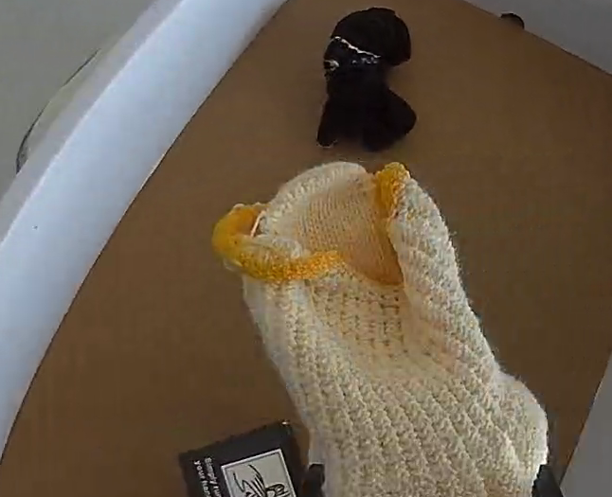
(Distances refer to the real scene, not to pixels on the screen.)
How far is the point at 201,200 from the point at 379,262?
246 mm

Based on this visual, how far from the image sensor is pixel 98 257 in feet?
1.105

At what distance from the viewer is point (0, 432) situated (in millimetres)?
291

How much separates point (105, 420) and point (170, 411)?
3.9cm

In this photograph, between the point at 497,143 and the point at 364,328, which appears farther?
the point at 497,143

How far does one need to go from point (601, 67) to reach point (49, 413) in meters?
0.433

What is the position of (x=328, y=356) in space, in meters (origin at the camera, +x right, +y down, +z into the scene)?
(0.004, 0.019, 0.104)

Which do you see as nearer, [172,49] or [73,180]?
[73,180]

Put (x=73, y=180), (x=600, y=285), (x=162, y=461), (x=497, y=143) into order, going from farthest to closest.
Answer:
(x=497, y=143), (x=600, y=285), (x=162, y=461), (x=73, y=180)

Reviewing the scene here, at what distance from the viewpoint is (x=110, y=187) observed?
1.028 ft

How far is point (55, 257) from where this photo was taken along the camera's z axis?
28.9cm

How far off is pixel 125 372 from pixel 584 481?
25.4 centimetres

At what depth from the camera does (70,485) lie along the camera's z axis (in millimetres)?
294

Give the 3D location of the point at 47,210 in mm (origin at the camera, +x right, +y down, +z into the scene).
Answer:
(-126, -21, 264)

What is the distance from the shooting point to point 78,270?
1.044ft

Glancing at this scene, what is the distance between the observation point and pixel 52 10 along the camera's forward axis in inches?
42.77

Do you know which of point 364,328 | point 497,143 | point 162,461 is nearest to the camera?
point 364,328

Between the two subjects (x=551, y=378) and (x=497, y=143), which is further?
(x=497, y=143)

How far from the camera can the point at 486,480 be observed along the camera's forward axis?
0.090 meters

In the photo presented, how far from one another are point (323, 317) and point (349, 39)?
274 mm

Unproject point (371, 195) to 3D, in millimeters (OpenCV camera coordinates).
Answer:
(14, -11, 122)

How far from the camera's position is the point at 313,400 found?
0.339ft

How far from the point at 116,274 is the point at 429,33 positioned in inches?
10.29
